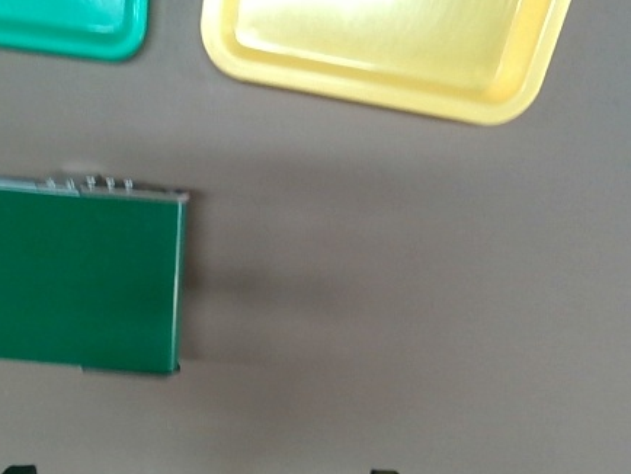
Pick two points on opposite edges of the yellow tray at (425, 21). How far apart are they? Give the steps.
True size ~ 27.0 cm
Edges: (202, 26), (560, 26)
Size in the image = 560 - 202 = 358 px
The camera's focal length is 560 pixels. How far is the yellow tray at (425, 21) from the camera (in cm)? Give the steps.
Distance = focal length * true size / size in the image = 560 * 27.0 / 358 = 42.2 cm
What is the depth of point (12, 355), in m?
0.47
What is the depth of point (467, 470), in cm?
58.9
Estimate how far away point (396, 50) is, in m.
0.45
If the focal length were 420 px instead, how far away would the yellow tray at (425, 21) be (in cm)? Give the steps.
Distance = focal length * true size / size in the image = 420 * 27.0 / 358 = 31.7 cm
